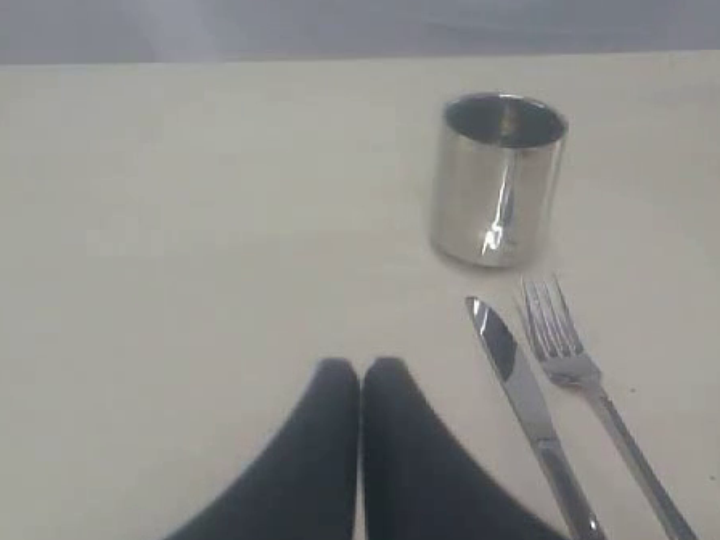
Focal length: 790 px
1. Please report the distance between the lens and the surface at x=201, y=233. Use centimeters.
It's about 46.8 centimeters away.
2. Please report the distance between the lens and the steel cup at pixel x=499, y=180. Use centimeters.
Roughly 41.0 centimeters.
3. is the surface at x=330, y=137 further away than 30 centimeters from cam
yes
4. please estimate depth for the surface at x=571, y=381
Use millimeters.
It's 375 millimeters away.
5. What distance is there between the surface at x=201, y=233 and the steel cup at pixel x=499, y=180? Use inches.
About 7.0 inches apart.
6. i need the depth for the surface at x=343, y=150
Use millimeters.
It's about 558 millimeters away.
